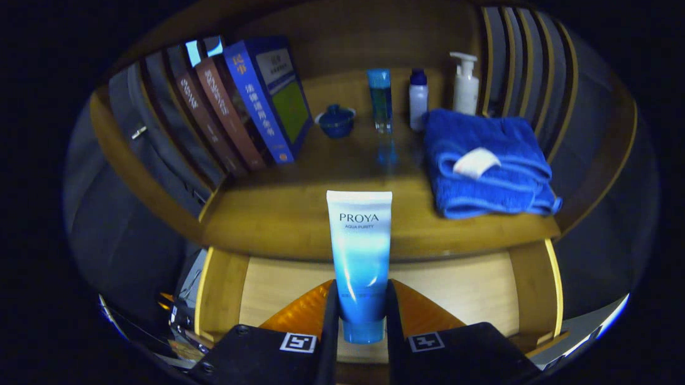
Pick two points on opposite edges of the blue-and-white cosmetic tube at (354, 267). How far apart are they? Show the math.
Physical size ~ 3.3 cm
Opposite edges: (334, 267), (388, 268)
Size in pixels = sqrt((388 - 334)**2 + (268 - 267)**2) = 54 px
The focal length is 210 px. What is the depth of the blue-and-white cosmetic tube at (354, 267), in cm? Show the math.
Distance from the camera = focal length * physical size / size in pixels = 210 * 3.3 / 54 = 12.8 cm
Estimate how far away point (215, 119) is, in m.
0.23
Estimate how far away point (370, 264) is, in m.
0.12
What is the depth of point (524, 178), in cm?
18.0
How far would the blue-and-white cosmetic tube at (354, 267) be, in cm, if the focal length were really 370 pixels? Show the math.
Distance from the camera = focal length * physical size / size in pixels = 370 * 3.3 / 54 = 22.6 cm
